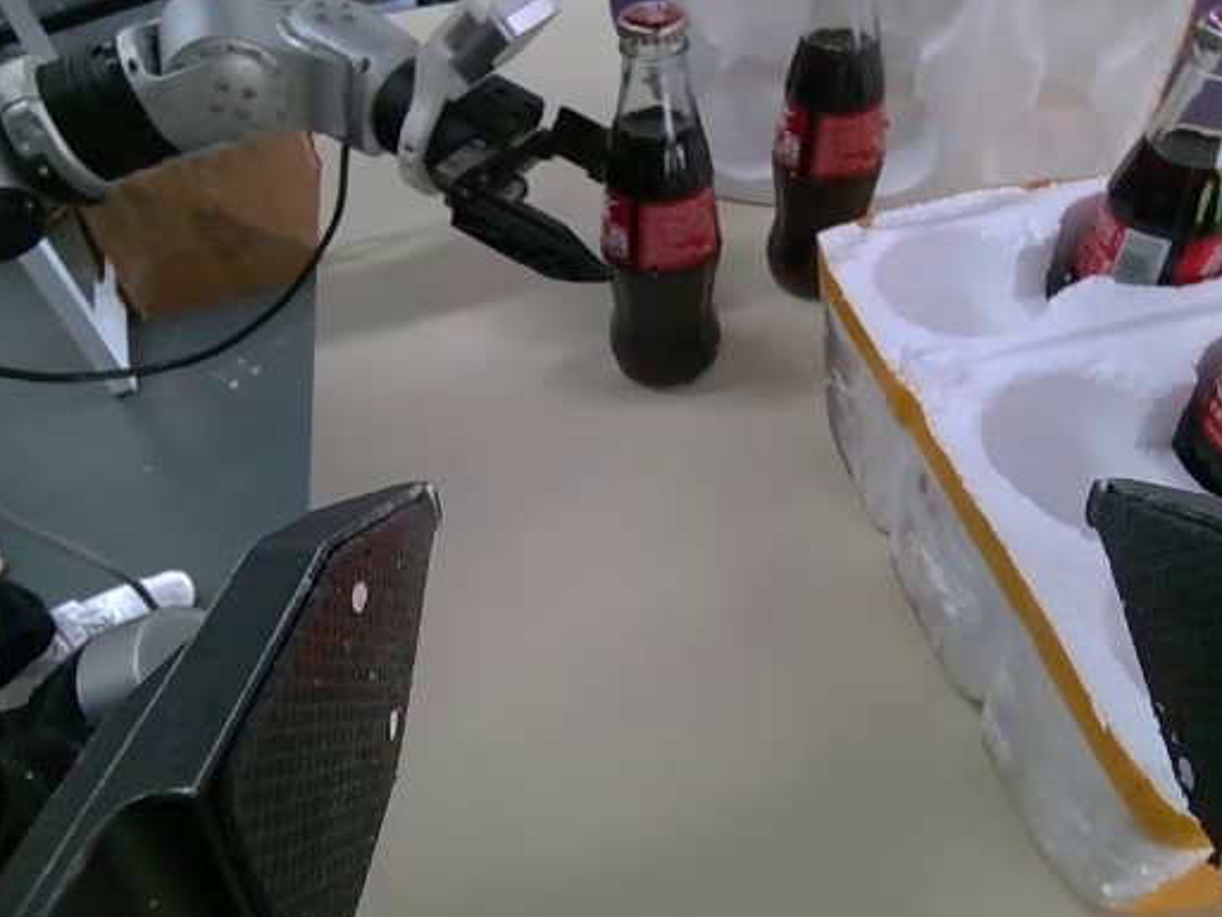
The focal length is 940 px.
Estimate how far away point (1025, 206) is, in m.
0.374
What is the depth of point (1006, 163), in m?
0.492
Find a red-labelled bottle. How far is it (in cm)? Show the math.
Location: (832, 127)
Edges: (784, 102), (884, 122)
Span in the image = sqrt((884 - 784)**2 + (122 - 102)**2) = 102 px
True span ~ 4.8 cm
Distance from the camera = focal length * true span / span in the image = 940 * 4.8 / 102 = 44.2 cm
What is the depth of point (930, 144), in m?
0.497
